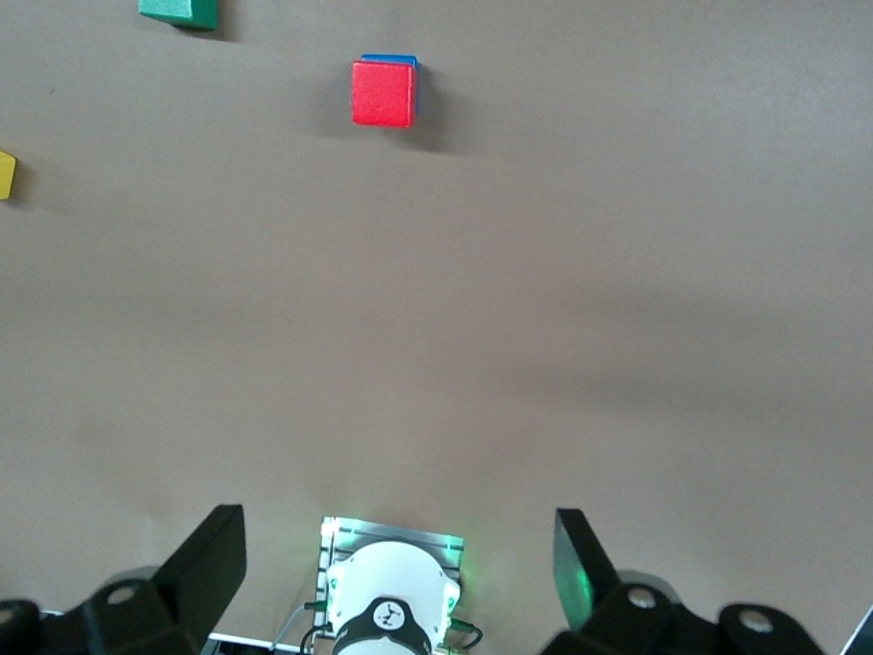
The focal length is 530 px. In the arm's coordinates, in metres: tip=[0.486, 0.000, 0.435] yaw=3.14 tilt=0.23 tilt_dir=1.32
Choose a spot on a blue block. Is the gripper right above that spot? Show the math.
Blue block: pixel (385, 57)
Going straight down, the gripper lands at: (448, 248)
Gap right in the image ≈ -0.055 m
Gap up in the image ≈ 0.184 m
Image right, in the arm's axes = (cos(yaw), sin(yaw)) = (cos(3.14), sin(3.14)) = (-1.000, 0.002)
Image up, in the arm's axes = (-sin(yaw), cos(yaw)) = (-0.002, -1.000)
Move = gap right * image right + gap up * image up = -0.055 * (-1.000, 0.002) + 0.184 * (-0.002, -1.000) = (0.055, -0.184) m
Target = tip + move = (0.486, 0.000) + (0.055, -0.184) = (0.541, -0.184) m
Length of the move = sqrt(0.055^2 + (-0.184)^2) = 0.192 m
Lined up (within 0.02 m)? 0.192 >= 0.02, so no
